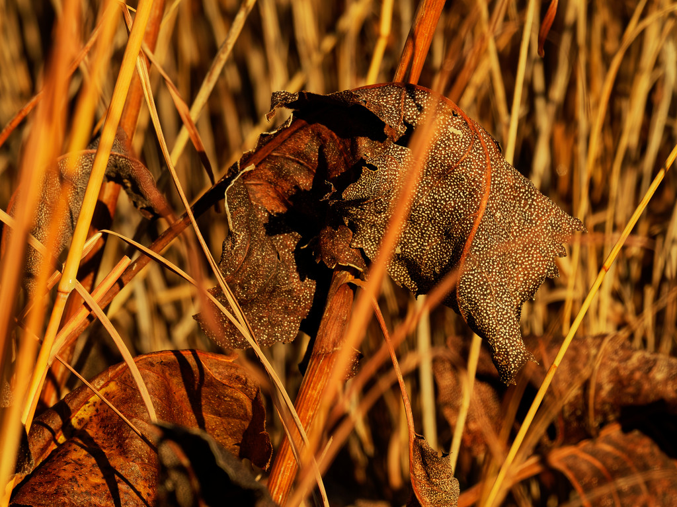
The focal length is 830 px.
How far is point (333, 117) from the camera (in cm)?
30.1
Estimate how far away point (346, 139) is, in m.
0.303
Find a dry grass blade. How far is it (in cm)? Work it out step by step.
Pixel: (244, 333)
Endpoints: (114, 231), (322, 487)
Size in pixels = √((322 - 114)² + (487 - 231)²) = 330 px
True size ≈ 11.7 cm
Distance from the camera = focal length × true size / size in pixels = 830 × 11.7 / 330 = 29.4 cm
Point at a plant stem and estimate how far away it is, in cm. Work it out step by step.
Pixel: (315, 381)
Endpoints: (278, 503), (347, 272)
Size in pixels = √((347 - 278)² + (503 - 272)²) = 241 px
True size ≈ 9.0 cm
Distance from the camera = focal length × true size / size in pixels = 830 × 9.0 / 241 = 31.0 cm
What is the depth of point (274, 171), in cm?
31.3
